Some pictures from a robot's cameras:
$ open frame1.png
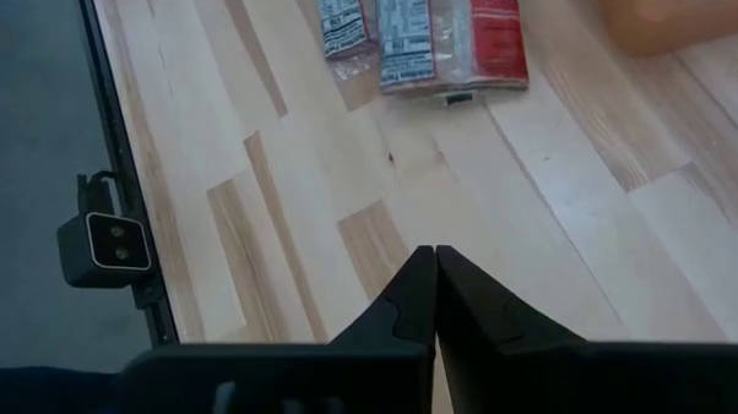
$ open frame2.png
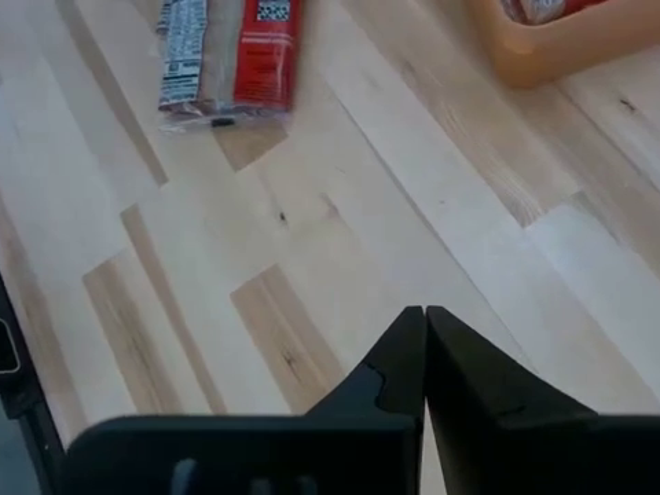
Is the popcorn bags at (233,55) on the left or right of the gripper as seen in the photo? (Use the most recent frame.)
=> left
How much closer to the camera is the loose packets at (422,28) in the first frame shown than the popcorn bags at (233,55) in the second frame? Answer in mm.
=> 44 millimetres
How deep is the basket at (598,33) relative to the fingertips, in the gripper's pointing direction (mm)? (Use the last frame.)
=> 182 millimetres
